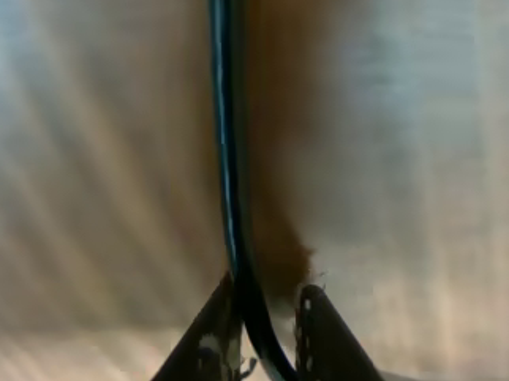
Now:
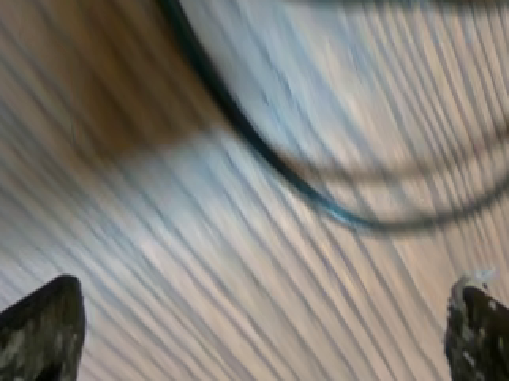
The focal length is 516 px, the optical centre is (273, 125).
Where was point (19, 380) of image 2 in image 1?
on the gripper
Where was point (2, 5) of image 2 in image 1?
out of view
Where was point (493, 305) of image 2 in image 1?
on the gripper
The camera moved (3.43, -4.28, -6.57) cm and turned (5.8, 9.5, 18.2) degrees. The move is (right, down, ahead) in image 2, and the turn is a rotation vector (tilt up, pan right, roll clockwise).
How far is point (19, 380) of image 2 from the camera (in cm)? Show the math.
Same point in image 1: it moves with the camera, so can't triangulate
Depth by eye ≈ 7.6 cm
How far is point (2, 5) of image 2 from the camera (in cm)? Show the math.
Same point in image 1: out of view, so can't triangulate
Depth by eye ≈ 10.5 cm
